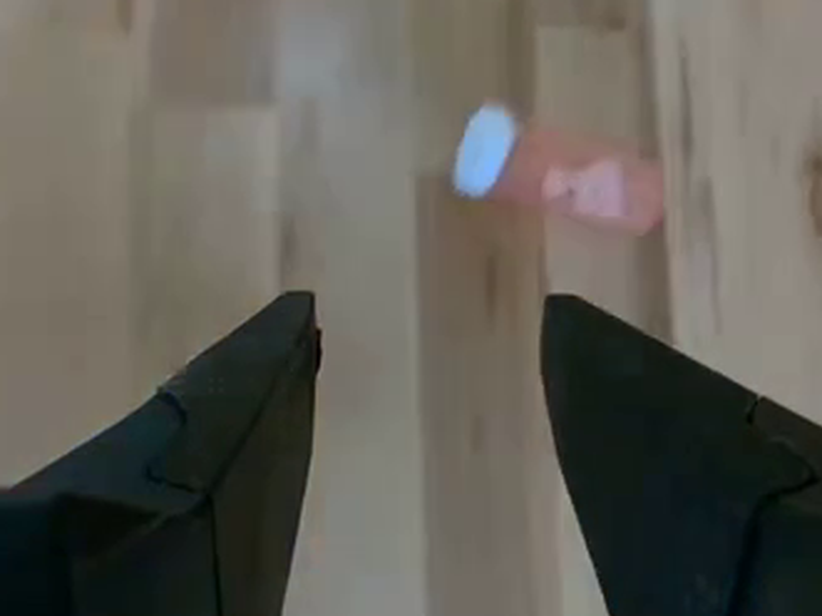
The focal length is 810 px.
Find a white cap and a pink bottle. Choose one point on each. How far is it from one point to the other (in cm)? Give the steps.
White cap: at (495, 127), depth ≈ 24.0 cm
Pink bottle: at (560, 172), depth ≈ 26.5 cm
Gap in the image plane ≈ 2.8 cm
Depth gap = 26.5 - 24.0 = 2.5 cm
Distance = sqrt(gap in the image plane^2 + depth gap^2) = sqrt(2.8^2 + 2.5^2) = 3.8 cm
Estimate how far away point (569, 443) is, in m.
0.095
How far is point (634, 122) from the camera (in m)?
0.274
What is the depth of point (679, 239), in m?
0.272
